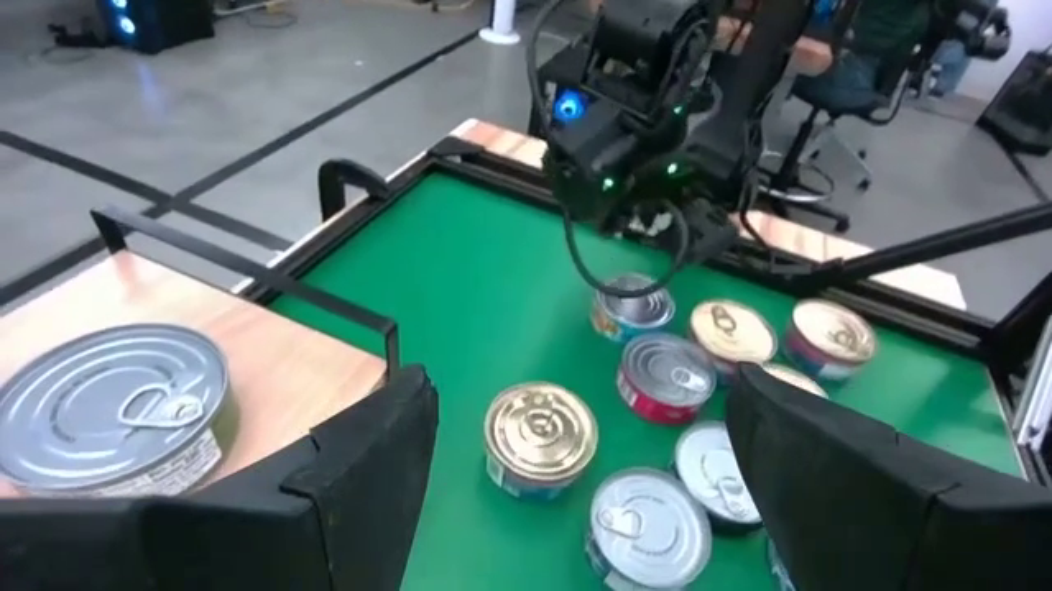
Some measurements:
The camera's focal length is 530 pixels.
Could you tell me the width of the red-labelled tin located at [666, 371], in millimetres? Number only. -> 84
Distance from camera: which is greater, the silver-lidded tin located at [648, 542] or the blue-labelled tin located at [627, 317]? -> blue-labelled tin
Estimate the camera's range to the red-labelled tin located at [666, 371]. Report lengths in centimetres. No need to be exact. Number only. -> 48
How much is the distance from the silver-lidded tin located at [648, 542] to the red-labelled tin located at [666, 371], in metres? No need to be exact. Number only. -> 0.16
